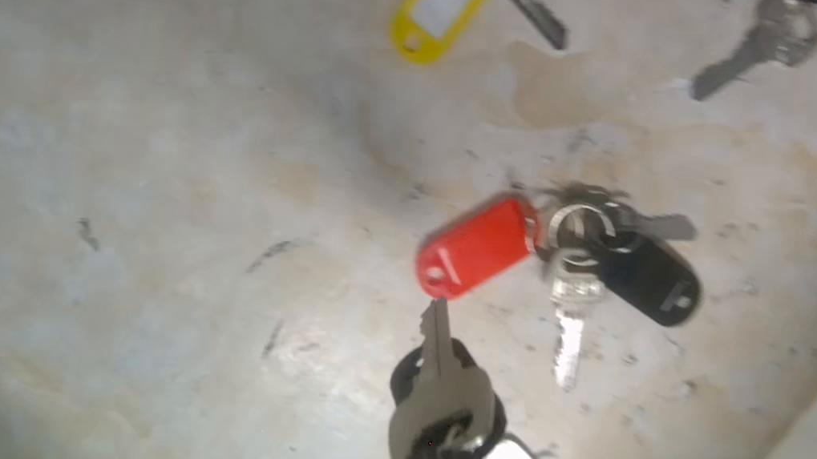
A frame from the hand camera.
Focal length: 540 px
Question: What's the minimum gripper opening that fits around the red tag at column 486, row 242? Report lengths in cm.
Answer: 2.2 cm

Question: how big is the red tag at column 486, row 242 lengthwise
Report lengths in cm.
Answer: 4.8 cm

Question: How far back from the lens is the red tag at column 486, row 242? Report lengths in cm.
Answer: 19.6 cm

